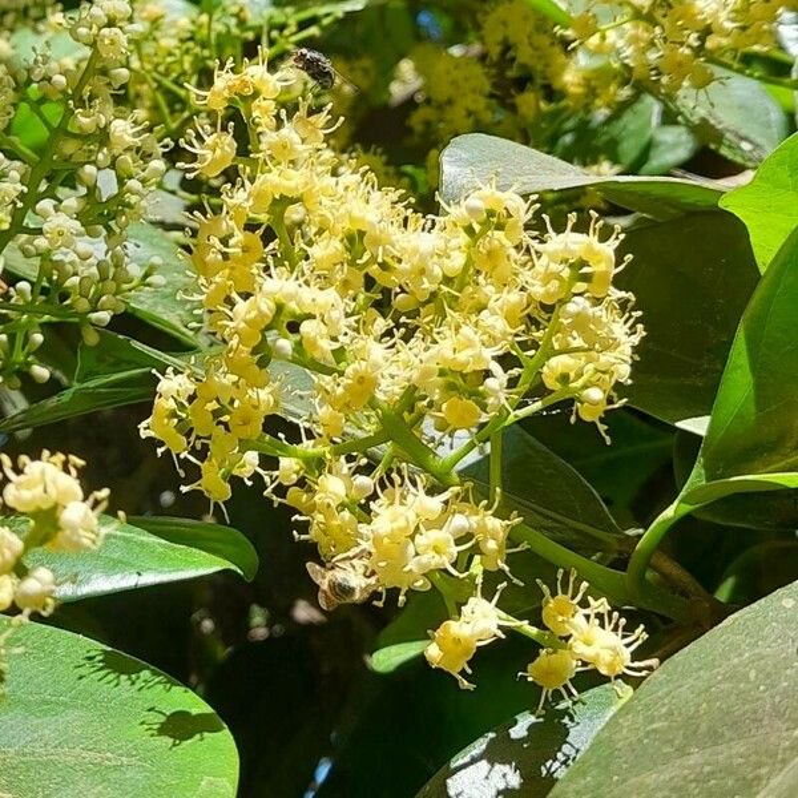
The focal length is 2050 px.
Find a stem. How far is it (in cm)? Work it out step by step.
Pixel: (603, 576)
Edges: (511, 531), (690, 616)
Span in pixels = sqrt((690 - 511)^2 + (616 - 531)^2) = 198 px
Real span ≈ 3.9 cm
Distance from the camera = focal length * real span / span in pixels = 2050 * 3.9 / 198 = 40.4 cm
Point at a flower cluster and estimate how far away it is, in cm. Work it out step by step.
Pixel: (377, 341)
Edges: (197, 93), (512, 524)
Span in pixels = sqrt((512 - 197)^2 + (524 - 93)^2) = 534 px
Real span ≈ 9.8 cm
Distance from the camera = focal length * real span / span in pixels = 2050 * 9.8 / 534 = 37.6 cm
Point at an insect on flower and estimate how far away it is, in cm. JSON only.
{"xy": [343, 579], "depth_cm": 37.3}
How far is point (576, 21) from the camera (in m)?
0.52
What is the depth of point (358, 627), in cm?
58.0
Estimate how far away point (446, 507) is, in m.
0.38
